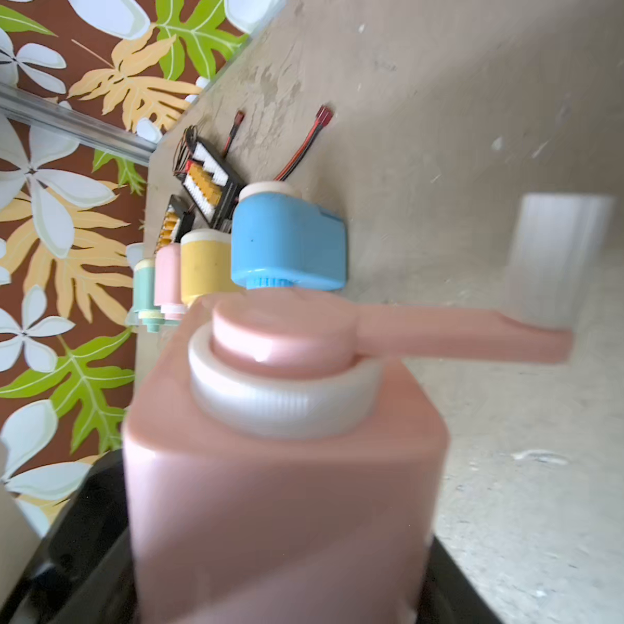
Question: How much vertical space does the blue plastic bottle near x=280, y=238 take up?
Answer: approx. 86 mm

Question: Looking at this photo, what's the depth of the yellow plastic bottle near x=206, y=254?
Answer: approx. 312 mm

